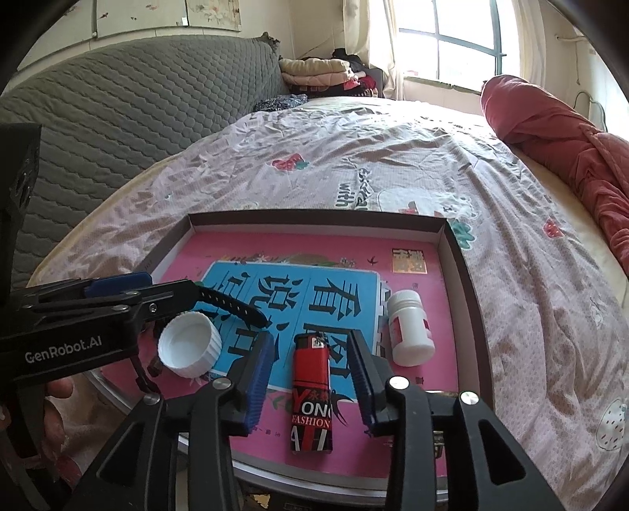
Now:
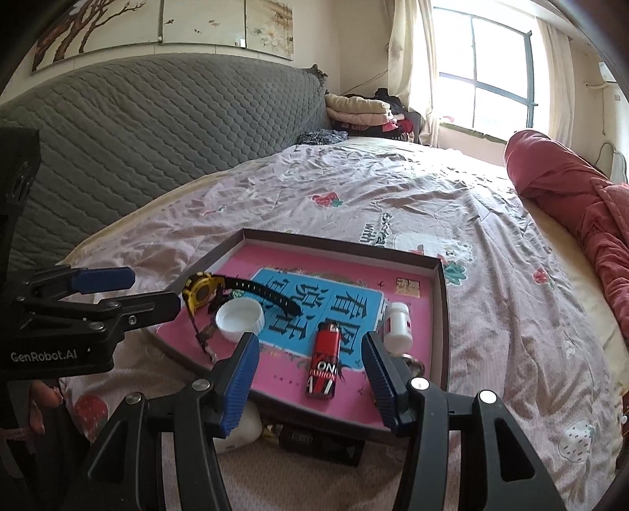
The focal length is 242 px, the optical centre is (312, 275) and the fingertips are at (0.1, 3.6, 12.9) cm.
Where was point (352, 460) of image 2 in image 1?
out of view
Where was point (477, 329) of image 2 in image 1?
[506, 308]
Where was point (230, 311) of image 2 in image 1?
[176, 332]
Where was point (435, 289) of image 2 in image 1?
[444, 258]
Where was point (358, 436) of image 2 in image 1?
[372, 501]
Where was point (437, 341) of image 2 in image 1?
[464, 336]
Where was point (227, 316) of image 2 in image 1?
[174, 339]
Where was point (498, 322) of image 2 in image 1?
[522, 292]
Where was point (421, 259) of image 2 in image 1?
[419, 221]
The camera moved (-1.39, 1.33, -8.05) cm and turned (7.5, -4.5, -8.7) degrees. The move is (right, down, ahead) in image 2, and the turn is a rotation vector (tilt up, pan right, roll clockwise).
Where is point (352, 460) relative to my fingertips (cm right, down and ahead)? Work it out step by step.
Same point in image 1: out of view, so can't triangulate
Depth by eye ≈ 13.2 cm
Right of the camera ≈ 2.8 cm
Down from the camera ≈ 13.0 cm
Offset = (right, down, depth) - fingertips = (2.8, 13.0, 13.2) - (0.1, 3.6, 12.9) = (2.7, 9.4, 0.3) cm
Would the fingertips close on that exact spot? no
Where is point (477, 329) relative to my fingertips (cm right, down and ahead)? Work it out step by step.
Same point in image 1: (506, 308)
Lens distortion: too large to triangulate
Depth by eye ≈ 22.0 cm
Right of the camera ≈ 18.5 cm
Down from the camera ≈ 6.1 cm
Offset = (right, down, depth) - fingertips = (18.5, 6.1, 22.0) - (0.1, 3.6, 12.9) = (18.4, 2.5, 9.1) cm
Would the fingertips close on that exact spot? no
